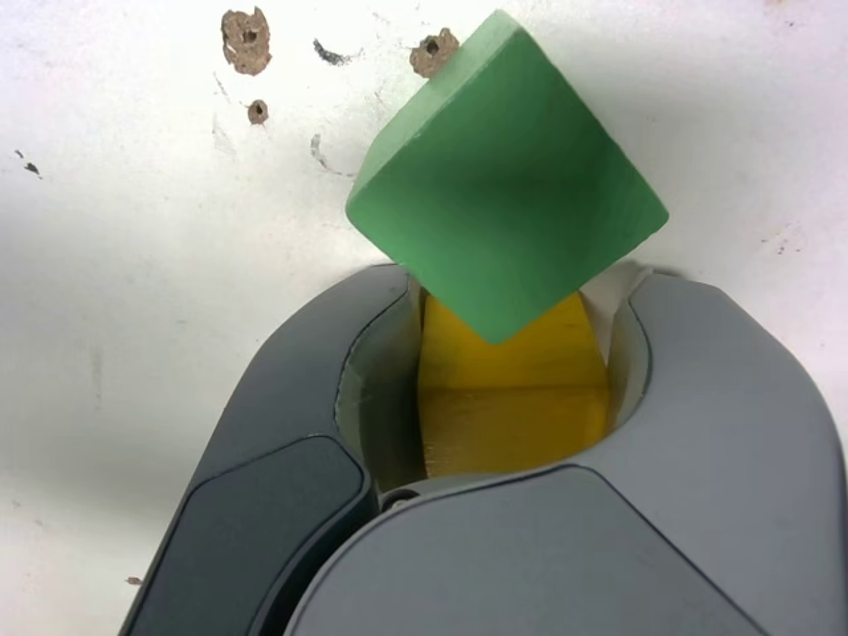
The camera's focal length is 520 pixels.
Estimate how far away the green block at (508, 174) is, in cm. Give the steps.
Physical size ≈ 3.8 cm
Endpoints: (400, 263), (589, 110)
Size in the image = √((589 − 400)² + (263 − 110)²) = 243 px
Depth = focal length × physical size / size in the image = 520 × 3.8 / 243 = 8.1 cm
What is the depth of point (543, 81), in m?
0.07
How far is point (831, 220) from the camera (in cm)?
12.5
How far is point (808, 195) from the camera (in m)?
0.12
